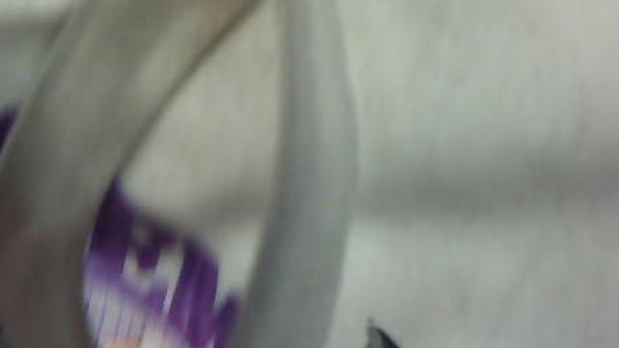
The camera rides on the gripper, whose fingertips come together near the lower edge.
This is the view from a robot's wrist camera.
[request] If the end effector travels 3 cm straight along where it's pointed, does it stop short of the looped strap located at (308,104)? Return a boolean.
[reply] true
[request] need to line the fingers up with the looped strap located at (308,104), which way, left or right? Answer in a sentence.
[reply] The looped strap located at (308,104) is positioned to the gripper's right.
